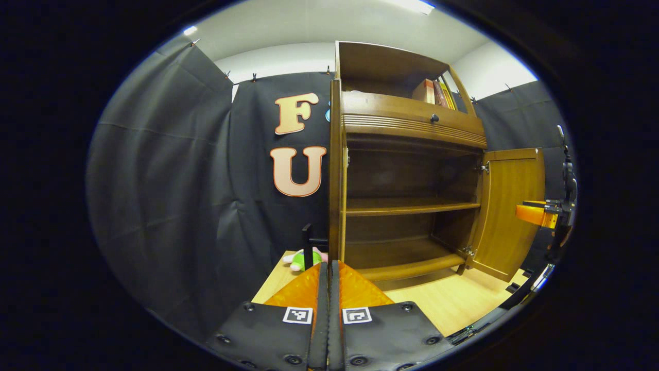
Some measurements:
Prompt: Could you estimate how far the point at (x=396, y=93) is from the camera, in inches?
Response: Roughly 30 inches.

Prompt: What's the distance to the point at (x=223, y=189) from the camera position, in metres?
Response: Roughly 0.78 metres.

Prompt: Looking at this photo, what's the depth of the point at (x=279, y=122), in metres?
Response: Roughly 0.90 metres.

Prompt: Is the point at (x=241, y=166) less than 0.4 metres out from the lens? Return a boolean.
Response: False

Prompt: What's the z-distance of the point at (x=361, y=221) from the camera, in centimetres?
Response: Roughly 78 centimetres.

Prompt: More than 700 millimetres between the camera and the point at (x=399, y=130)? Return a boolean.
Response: False

